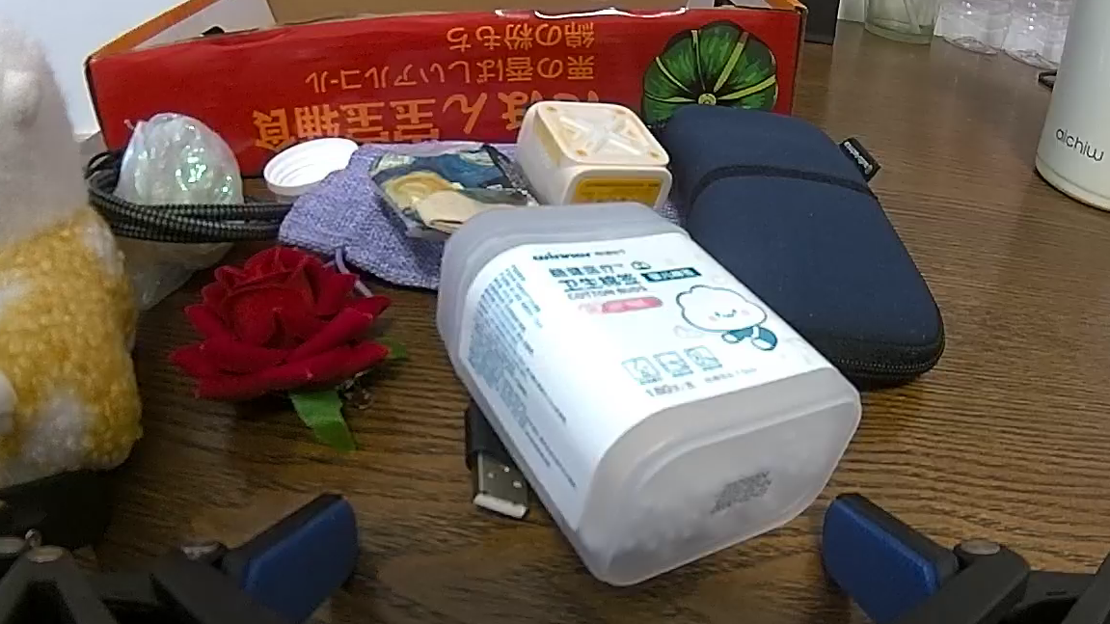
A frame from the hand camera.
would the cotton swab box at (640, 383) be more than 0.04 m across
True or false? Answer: True
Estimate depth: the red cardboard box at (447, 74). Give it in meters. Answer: 0.275 m
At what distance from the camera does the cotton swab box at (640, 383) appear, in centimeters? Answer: 12.2 cm
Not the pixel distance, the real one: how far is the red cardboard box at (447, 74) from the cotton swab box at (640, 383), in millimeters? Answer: 202 mm
